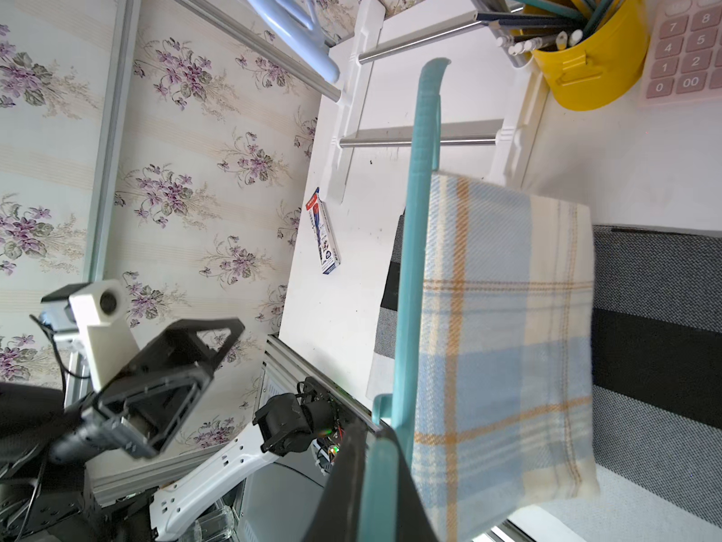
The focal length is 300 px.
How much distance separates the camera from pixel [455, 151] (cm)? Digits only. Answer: 47.1
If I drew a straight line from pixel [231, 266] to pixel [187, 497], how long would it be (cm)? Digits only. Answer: 43.9
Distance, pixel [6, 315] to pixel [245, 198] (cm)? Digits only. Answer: 45.3
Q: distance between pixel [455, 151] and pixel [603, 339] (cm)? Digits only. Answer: 30.6
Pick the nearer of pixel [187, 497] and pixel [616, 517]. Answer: pixel [616, 517]
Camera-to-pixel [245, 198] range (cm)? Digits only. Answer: 74.2
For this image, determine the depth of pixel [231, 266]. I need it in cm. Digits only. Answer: 75.1
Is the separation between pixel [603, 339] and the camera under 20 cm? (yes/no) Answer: No
